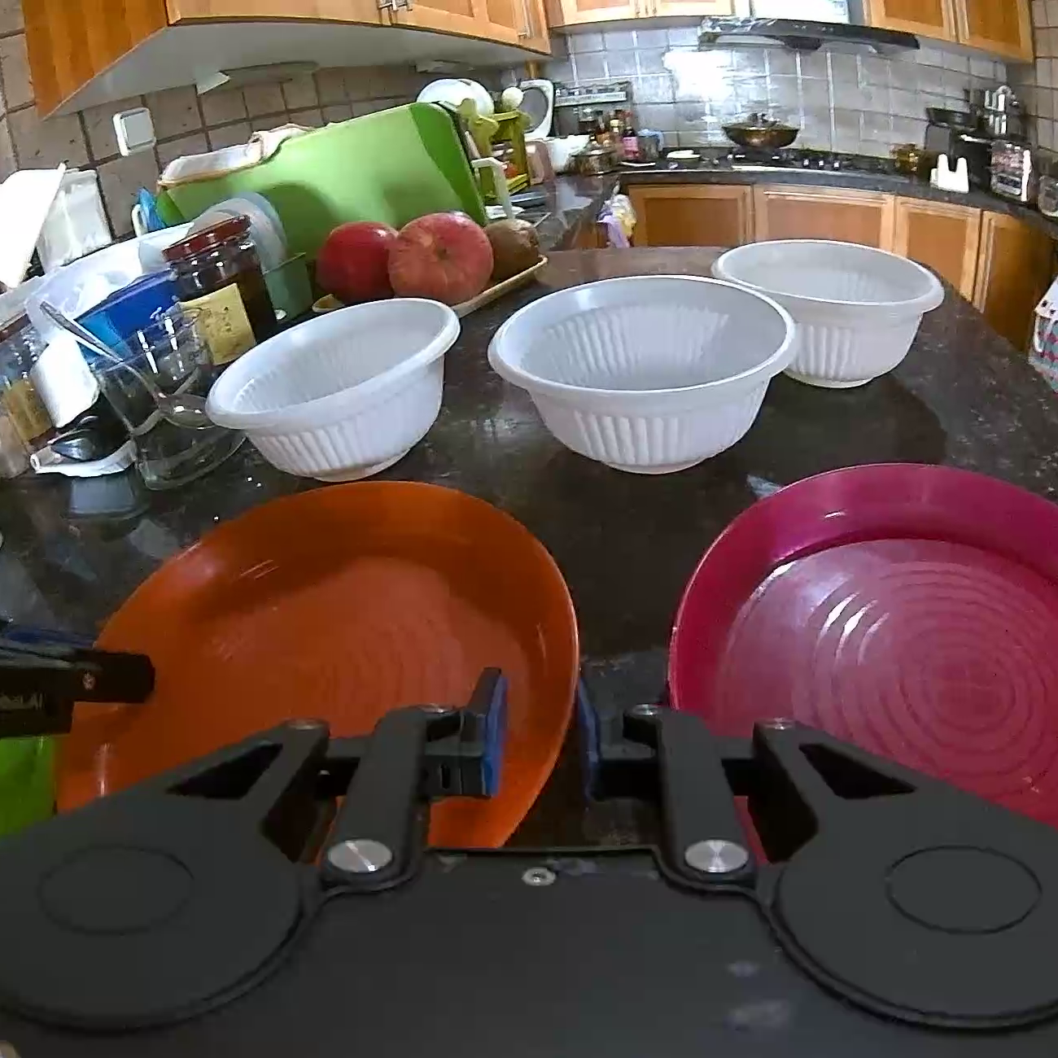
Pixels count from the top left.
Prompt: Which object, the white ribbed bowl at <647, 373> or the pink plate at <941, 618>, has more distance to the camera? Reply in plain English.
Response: In this photo, of the white ribbed bowl at <647, 373> and the pink plate at <941, 618>, the more distant one is the white ribbed bowl.

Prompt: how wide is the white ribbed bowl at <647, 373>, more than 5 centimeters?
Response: Yes.

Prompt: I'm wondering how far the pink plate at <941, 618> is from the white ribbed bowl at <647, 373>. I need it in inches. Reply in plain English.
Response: The distance of the white ribbed bowl at <647, 373> from the pink plate at <941, 618> is about 7.2 inches.

